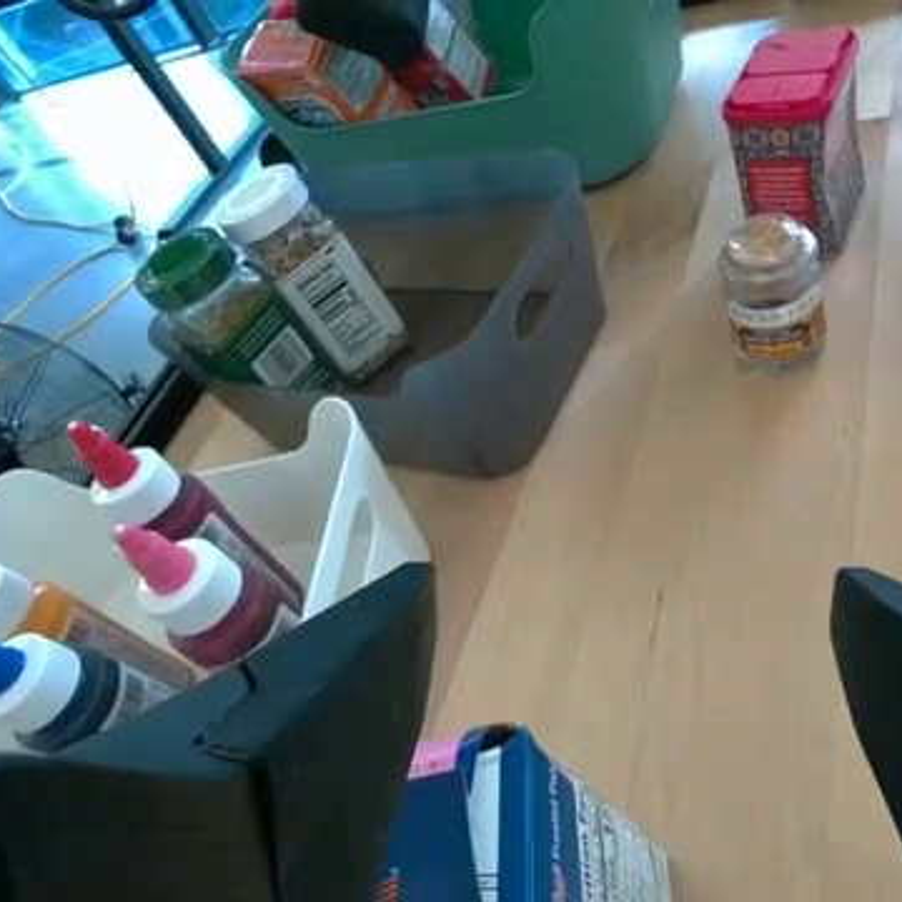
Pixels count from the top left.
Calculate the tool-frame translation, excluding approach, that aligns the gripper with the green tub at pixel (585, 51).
Right: 3 millimetres / up: 111 millimetres.
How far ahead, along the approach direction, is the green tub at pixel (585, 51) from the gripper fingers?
371 millimetres.
